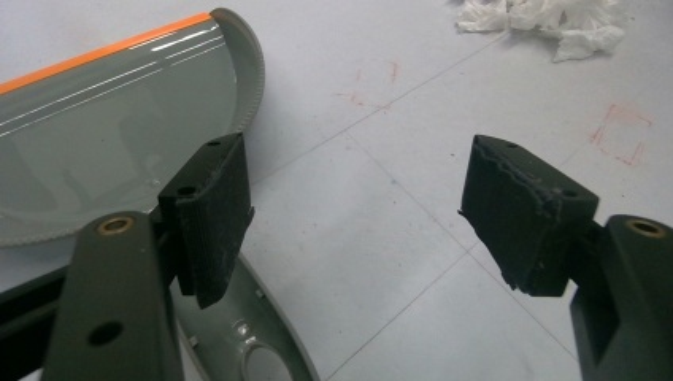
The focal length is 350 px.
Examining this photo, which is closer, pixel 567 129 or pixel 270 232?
pixel 270 232

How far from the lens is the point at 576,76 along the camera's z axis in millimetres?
232

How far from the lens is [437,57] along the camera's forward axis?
236 mm

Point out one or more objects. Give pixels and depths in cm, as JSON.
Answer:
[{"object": "dustpan", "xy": [103, 150], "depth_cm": 18.5}]

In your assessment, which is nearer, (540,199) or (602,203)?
(540,199)

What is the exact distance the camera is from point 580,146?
0.201m

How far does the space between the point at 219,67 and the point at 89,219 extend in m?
0.116

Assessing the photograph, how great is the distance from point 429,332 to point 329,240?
0.060 m

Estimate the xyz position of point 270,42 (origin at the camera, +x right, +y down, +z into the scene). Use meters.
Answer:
(-0.046, -0.103, 0.237)

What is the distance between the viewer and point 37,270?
15.0 centimetres

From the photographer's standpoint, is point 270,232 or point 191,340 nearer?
point 191,340

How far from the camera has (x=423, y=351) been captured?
143mm

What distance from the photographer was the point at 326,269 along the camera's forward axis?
0.521 feet

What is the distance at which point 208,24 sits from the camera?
23.2cm

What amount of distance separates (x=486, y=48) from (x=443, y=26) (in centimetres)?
3.6

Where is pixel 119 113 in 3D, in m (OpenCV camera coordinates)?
(-0.125, -0.045, 0.197)

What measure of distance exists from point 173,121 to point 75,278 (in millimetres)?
154

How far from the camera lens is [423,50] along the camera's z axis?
9.43 inches
